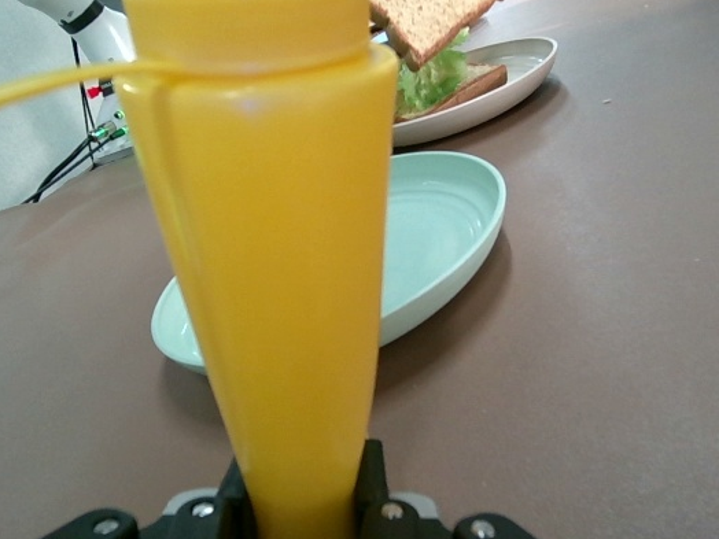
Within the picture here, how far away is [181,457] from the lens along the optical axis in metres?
0.219

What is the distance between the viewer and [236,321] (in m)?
0.083

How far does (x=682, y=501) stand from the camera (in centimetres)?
13.4

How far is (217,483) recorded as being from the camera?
7.85 inches

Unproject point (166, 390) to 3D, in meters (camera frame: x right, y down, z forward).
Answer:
(-0.099, 0.062, 0.268)

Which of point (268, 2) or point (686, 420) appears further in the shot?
point (686, 420)

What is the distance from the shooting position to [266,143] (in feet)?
0.225

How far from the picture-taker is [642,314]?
7.57 inches

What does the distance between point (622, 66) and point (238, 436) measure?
0.435 m

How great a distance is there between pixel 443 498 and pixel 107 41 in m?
1.122

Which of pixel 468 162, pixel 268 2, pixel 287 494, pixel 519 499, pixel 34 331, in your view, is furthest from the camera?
pixel 34 331

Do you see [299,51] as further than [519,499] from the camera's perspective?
No

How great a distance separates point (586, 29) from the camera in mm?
553

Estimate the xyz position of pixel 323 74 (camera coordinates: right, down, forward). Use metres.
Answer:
(-0.005, -0.025, 0.069)

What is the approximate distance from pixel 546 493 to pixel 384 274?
0.143 meters

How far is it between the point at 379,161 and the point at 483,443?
4.81 inches

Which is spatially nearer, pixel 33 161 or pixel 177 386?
pixel 177 386

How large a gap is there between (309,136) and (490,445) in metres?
0.133

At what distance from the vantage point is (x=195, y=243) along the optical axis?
7.6 centimetres

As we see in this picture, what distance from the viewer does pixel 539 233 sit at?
262 mm

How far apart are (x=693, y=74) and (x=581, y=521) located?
13.14 inches

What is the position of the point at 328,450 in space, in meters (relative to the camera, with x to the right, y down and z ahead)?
(-0.006, 0.037, 0.107)

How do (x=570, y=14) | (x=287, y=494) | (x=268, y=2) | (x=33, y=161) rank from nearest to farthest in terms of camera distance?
(x=268, y=2), (x=287, y=494), (x=570, y=14), (x=33, y=161)
